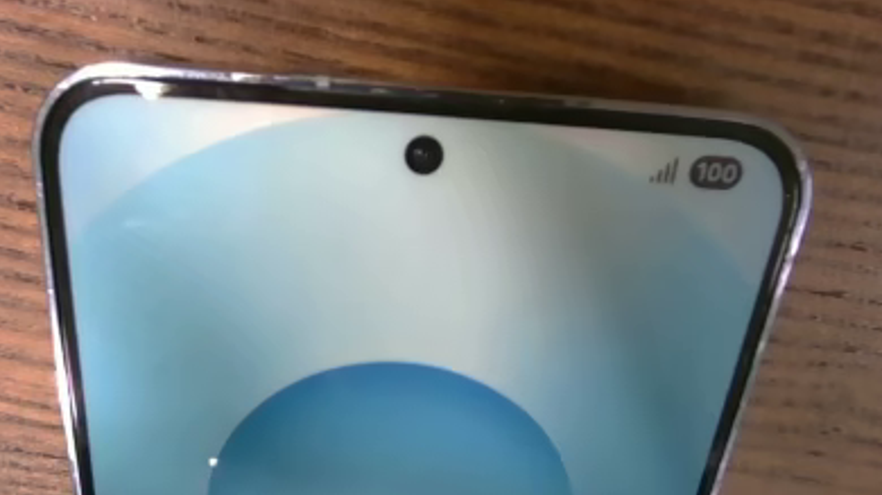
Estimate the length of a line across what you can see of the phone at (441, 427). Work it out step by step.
Real span: about 7.2 cm
Edge pixels: (62, 402), (726, 446)
Span in the image = sqrt((726 - 62)^2 + (446 - 402)^2) = 665 px
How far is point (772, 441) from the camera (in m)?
0.09
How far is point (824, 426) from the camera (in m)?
0.09
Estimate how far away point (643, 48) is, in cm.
6.9
